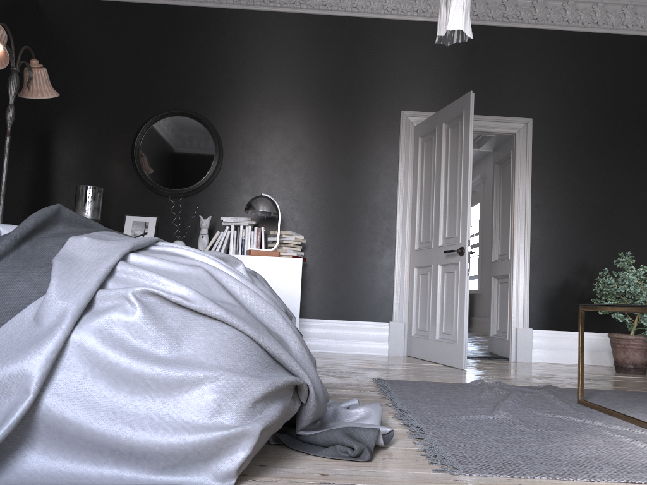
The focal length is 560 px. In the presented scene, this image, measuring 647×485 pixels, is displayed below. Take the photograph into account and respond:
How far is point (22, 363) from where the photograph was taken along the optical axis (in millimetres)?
1435

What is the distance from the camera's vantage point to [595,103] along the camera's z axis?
5.94 metres

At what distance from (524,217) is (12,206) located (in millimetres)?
5201

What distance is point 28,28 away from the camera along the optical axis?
573 cm

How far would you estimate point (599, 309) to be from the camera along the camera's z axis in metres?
2.98

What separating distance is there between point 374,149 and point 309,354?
4037mm

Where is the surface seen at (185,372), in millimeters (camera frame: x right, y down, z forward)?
(-380, 328, 1542)

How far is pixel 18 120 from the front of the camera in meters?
5.63

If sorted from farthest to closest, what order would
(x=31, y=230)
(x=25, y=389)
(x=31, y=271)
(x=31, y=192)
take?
(x=31, y=192)
(x=31, y=230)
(x=31, y=271)
(x=25, y=389)

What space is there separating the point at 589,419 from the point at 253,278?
1.76 metres

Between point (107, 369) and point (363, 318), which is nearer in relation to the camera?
point (107, 369)

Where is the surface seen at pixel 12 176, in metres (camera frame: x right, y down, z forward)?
(-3.10, -0.77, 5.58)

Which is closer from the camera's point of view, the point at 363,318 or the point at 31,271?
the point at 31,271

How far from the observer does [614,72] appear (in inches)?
235

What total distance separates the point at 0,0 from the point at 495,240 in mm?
5556

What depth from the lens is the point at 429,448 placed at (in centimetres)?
198

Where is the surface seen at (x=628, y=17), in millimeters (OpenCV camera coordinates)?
(3246, -2517, 5964)

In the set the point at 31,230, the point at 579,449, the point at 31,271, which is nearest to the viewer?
the point at 31,271

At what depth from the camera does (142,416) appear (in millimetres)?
1493

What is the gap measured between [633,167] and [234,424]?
5772 millimetres

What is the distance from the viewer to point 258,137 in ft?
19.0

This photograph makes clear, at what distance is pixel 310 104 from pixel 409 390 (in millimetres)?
3508

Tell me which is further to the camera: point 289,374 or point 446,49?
point 446,49
